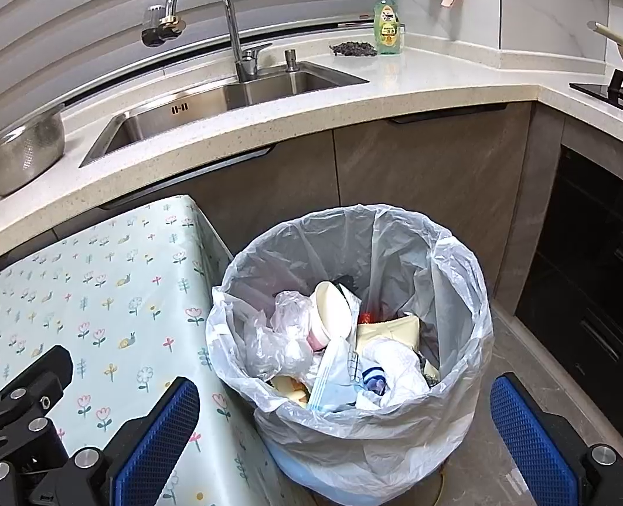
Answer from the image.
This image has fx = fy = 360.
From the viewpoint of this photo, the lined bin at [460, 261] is 32.2 centimeters away.
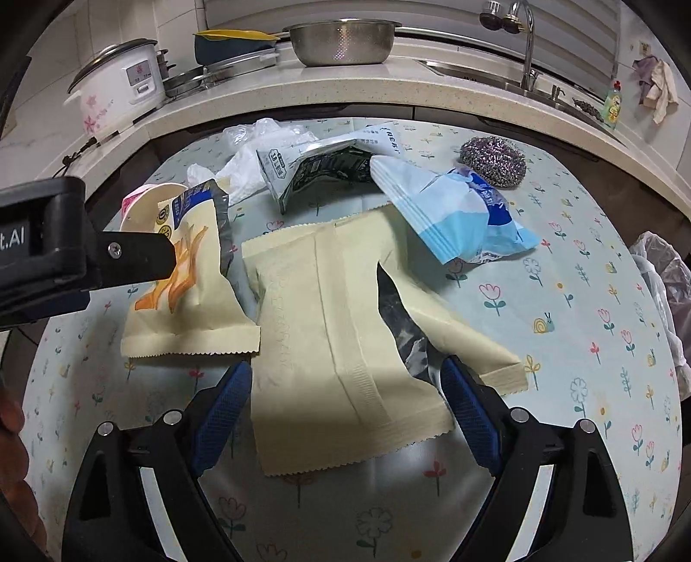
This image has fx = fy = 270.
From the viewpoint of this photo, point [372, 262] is 12.7 centimeters away.
